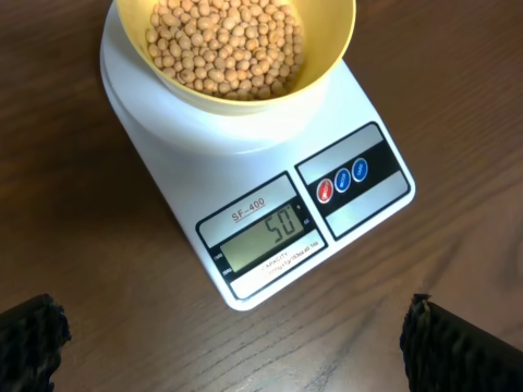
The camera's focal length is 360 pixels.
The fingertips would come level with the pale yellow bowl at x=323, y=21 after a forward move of 15.4 centimetres.
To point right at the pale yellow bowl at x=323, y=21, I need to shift 4.9 centimetres right and 7.4 centimetres up.
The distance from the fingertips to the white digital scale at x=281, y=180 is 13.8 centimetres.
